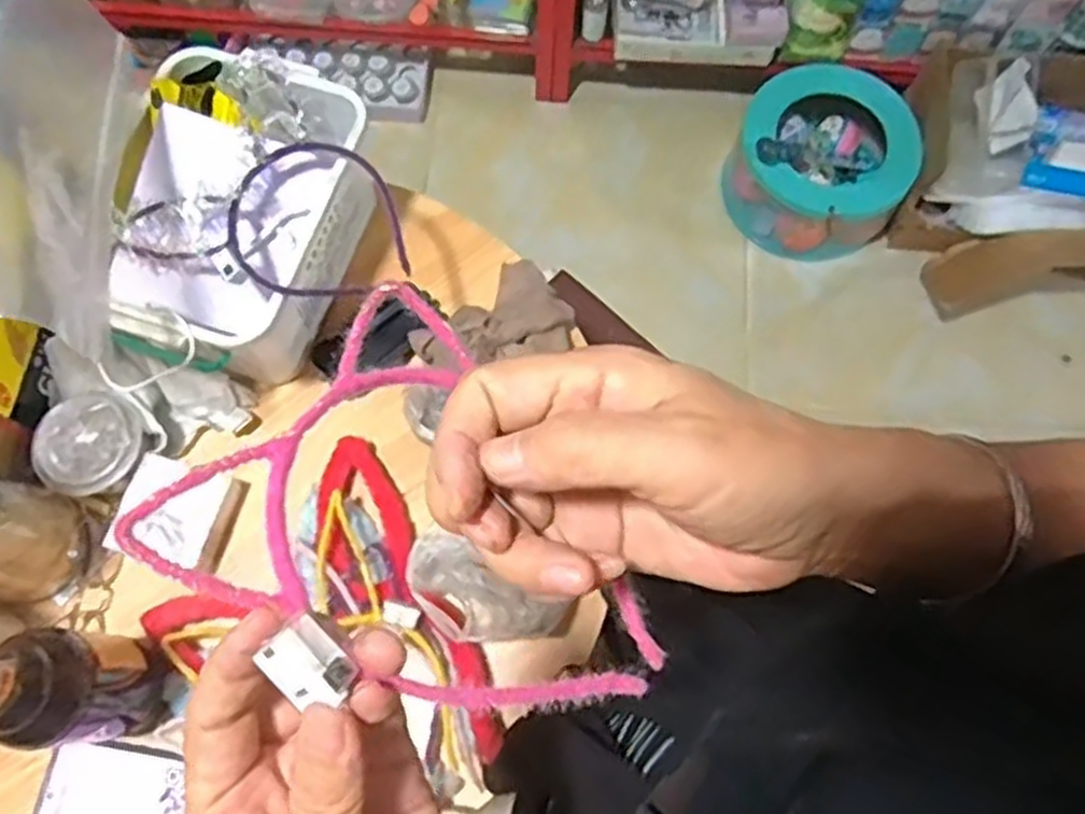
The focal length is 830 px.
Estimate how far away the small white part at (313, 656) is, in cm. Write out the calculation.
Edges: (278, 631), (345, 704)
Physical span ≈ 2.8 cm
Span in pixels = √((345 − 278)² + (704 − 631)²) = 99 px
Distance from the camera = focal length × physical span ÷ span in pixels = 830 × 2.8 ÷ 99 = 23.5 cm
